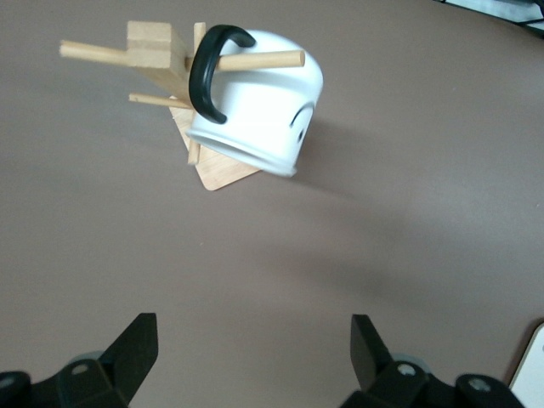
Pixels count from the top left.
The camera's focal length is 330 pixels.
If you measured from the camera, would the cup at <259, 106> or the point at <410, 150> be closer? The cup at <259, 106>.
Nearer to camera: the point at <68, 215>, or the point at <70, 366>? The point at <70, 366>.
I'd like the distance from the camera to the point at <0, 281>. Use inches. Around 22.0 in.
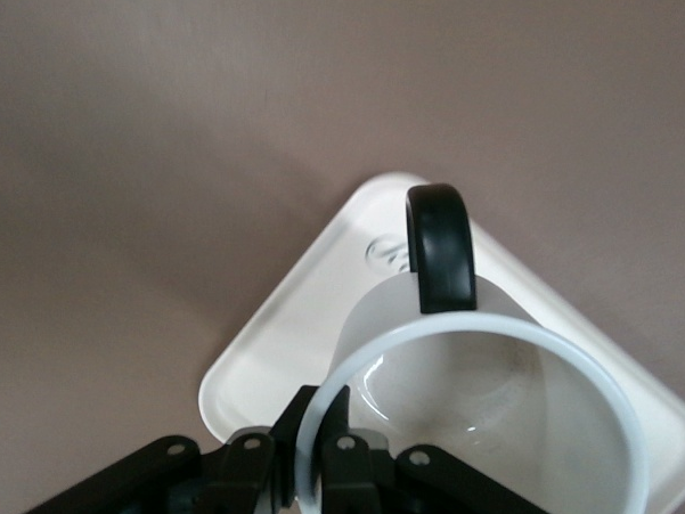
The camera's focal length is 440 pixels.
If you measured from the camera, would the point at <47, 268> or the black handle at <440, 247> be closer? The black handle at <440, 247>.
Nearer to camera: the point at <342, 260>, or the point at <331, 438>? The point at <331, 438>.
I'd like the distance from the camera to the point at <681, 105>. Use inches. Around 11.2 in.
